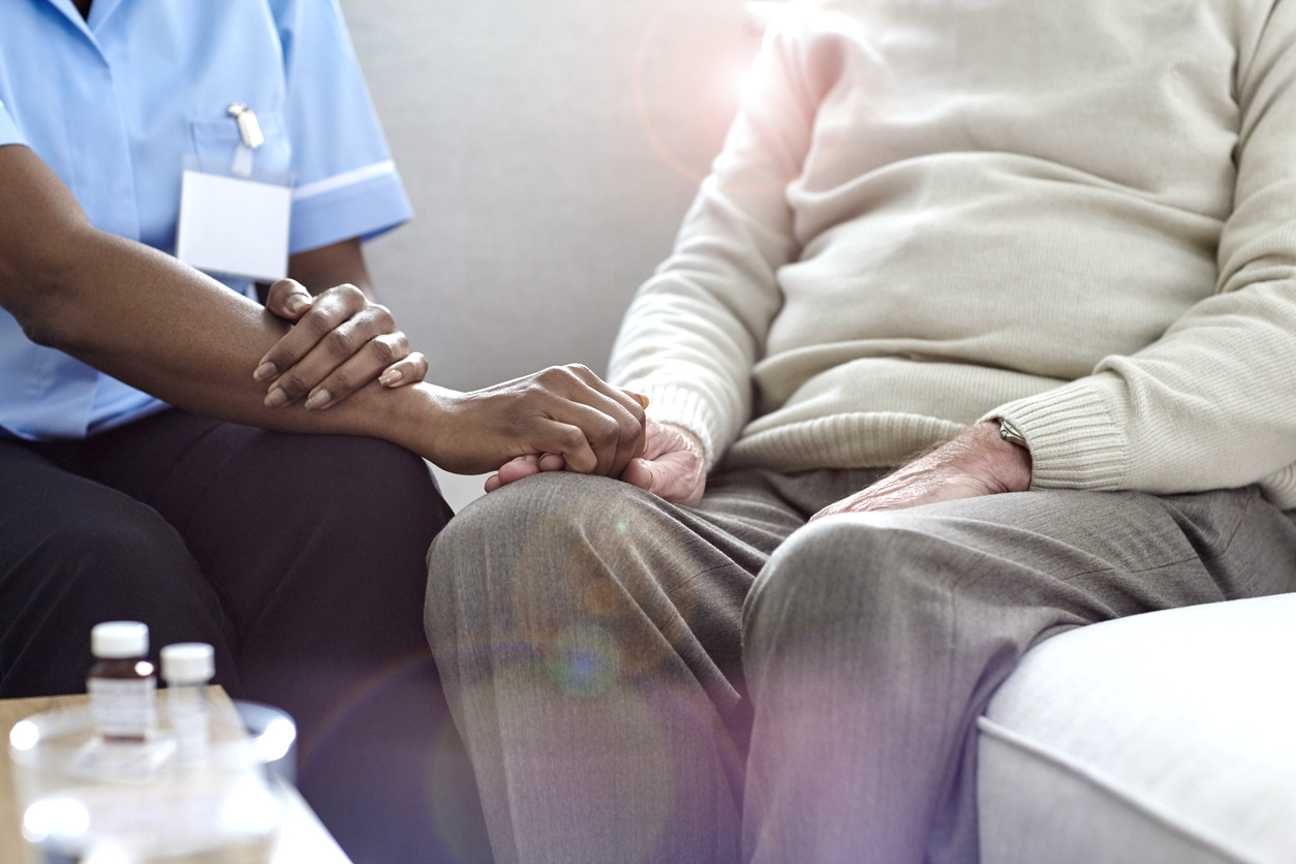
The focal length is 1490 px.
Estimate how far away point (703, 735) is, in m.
1.28
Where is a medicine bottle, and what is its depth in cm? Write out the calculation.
Location: (122, 681)
Edge pixels: (117, 620), (126, 741)
Apparent size = sqrt((126 - 117)**2 + (741 - 620)**2) = 121 px
Actual size ~ 7.8 cm
Depth = focal length * actual size / apparent size = 1490 * 7.8 / 121 = 96.0 cm
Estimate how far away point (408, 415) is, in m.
1.44
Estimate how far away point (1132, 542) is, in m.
1.32
